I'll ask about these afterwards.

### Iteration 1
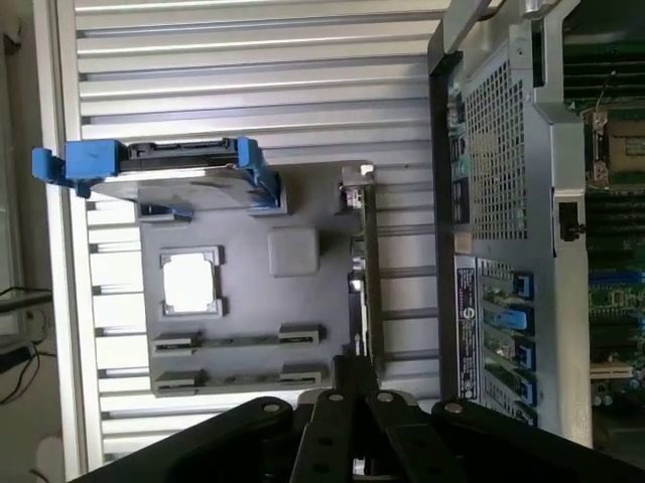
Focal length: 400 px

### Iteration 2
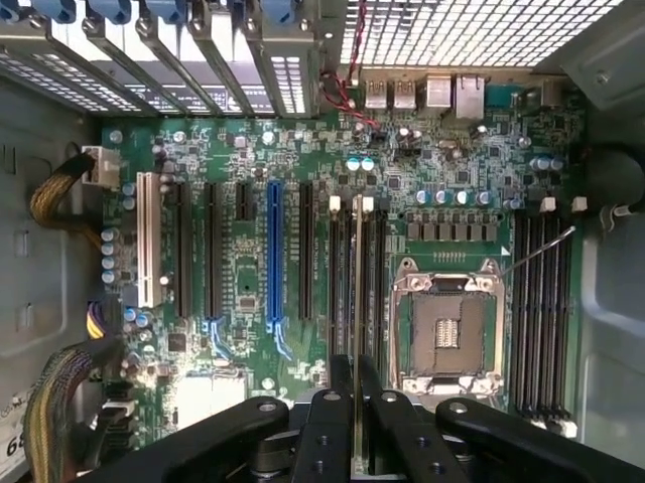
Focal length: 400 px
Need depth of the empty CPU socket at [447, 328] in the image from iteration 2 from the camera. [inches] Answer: 10
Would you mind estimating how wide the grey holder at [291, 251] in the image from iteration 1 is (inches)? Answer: 1
